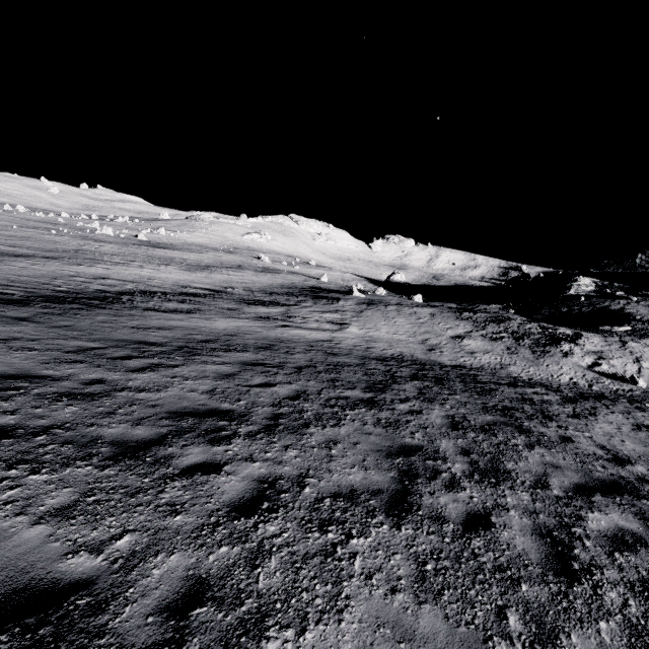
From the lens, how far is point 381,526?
434cm

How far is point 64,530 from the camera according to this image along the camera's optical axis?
3.43 meters

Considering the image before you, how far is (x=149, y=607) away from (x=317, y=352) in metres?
11.4

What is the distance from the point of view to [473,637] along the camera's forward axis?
309cm

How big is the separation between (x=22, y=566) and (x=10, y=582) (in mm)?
161

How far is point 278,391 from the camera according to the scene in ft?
28.2

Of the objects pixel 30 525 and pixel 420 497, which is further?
pixel 420 497

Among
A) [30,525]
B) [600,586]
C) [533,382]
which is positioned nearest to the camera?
[30,525]

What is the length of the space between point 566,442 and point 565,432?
0.99 metres

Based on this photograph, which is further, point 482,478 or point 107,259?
point 107,259

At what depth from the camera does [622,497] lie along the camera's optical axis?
6.18m

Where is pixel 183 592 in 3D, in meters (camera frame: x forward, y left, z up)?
(3.02, 1.32, -2.50)

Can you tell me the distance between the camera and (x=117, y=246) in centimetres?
4397

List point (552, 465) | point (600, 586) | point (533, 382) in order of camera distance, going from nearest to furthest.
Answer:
point (600, 586) < point (552, 465) < point (533, 382)

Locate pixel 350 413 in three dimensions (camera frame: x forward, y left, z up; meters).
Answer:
(8.04, -0.64, -2.20)

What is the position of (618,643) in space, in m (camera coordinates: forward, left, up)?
(3.27, -2.96, -3.21)

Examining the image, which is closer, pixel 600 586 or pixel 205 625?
pixel 205 625

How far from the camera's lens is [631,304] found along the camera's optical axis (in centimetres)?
3856

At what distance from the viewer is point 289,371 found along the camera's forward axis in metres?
10.6

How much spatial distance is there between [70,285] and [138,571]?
68.2 ft

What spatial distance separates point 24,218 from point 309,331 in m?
68.1

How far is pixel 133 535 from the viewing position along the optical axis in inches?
139

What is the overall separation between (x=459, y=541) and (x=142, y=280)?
27.2m
